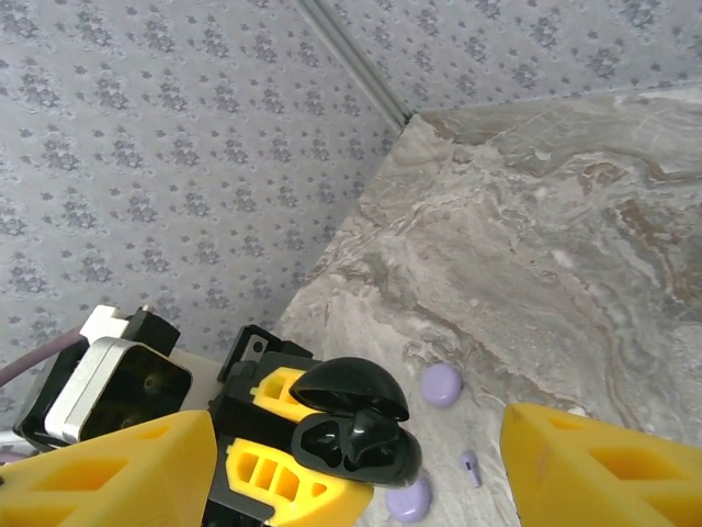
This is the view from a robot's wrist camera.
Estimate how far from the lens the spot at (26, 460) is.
Approximately 6.9 centimeters.
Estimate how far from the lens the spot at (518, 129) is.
Approximately 65.5 centimeters.
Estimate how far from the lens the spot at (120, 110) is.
Approximately 64.1 centimeters.
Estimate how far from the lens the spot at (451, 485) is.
Approximately 43.3 centimeters.
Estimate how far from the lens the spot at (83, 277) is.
Approximately 65.5 centimeters.
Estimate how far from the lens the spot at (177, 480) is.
Approximately 7.6 centimeters.
